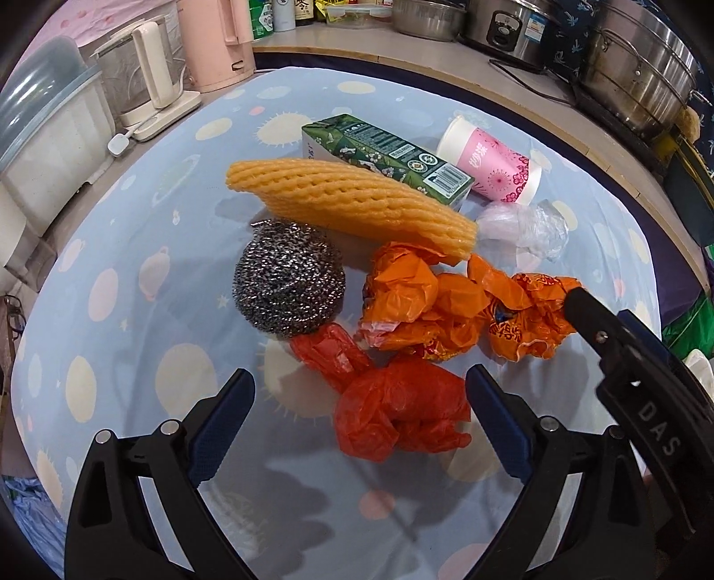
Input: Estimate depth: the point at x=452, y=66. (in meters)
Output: About 0.324 meters from the camera.
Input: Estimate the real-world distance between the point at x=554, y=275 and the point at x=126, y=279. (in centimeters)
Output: My estimate is 34.6 centimeters.
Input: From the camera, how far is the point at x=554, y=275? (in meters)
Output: 0.182 meters from the camera.
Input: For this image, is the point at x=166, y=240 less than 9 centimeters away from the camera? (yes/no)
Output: no
